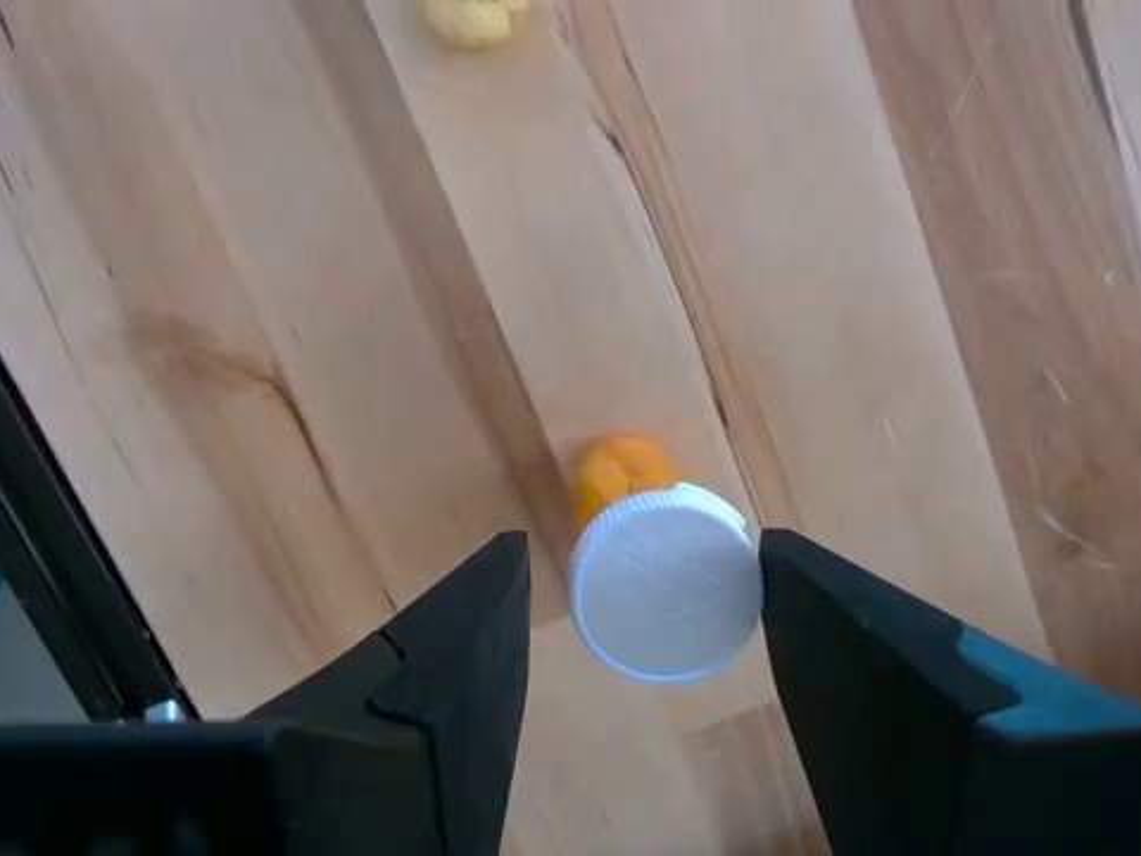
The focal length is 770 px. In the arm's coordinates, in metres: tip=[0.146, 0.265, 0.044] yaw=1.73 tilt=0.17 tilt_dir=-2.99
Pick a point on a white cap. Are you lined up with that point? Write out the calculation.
White cap: pixel (666, 557)
Spot straight below the gripper: (659, 558)
Gap right in the picture ≈ -0.001 m
Gap up in the picture ≈ 0.003 m
Picture right, in the arm's axes = (cos(yaw), sin(yaw)) = (cos(1.73), sin(1.73)) = (-0.159, 0.987)
Picture up, in the arm's axes = (-sin(yaw), cos(yaw)) = (-0.987, -0.159)
Move = gap right × picture right + gap up × picture up = -0.001 × (-0.159, 0.987) + 0.003 × (-0.987, -0.159) = (-0.003, -0.001) m
Target = tip + move = (0.146, 0.265) + (-0.003, -0.001) = (0.143, 0.264) m
Length of the move = √((-0.003)² + (-0.001)²) = 0.003 m
Lined up (within 0.02 m)? 0.003 < 0.02, so yes
